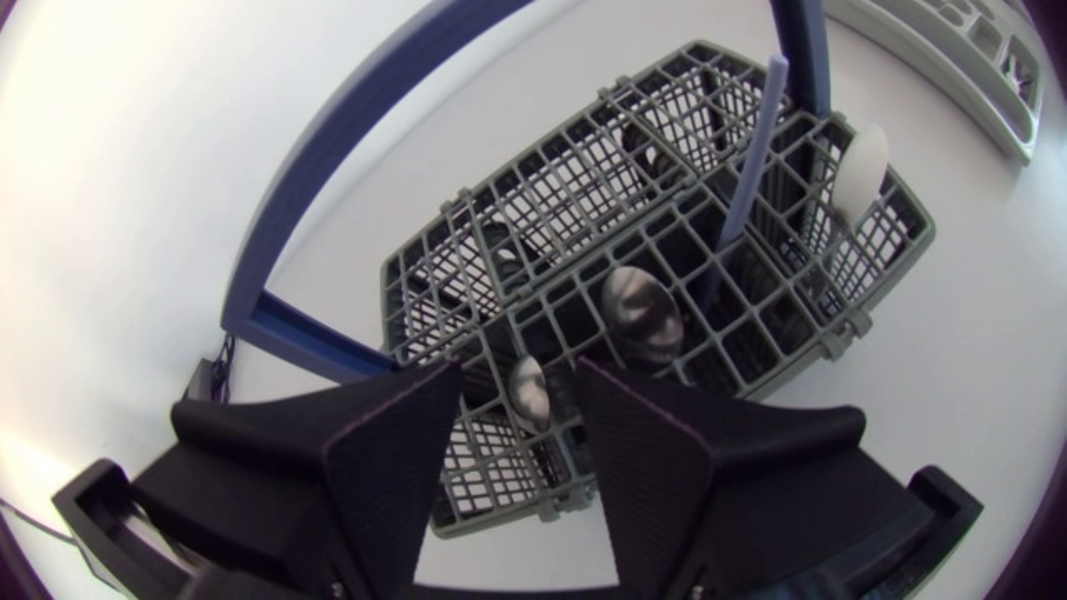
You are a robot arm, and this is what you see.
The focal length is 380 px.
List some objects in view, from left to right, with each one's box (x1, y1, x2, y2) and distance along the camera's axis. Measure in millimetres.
metal spoon: [508, 355, 552, 433], 116 mm
metal spoon: [600, 267, 684, 365], 99 mm
light purple plastic utensil: [700, 55, 789, 313], 94 mm

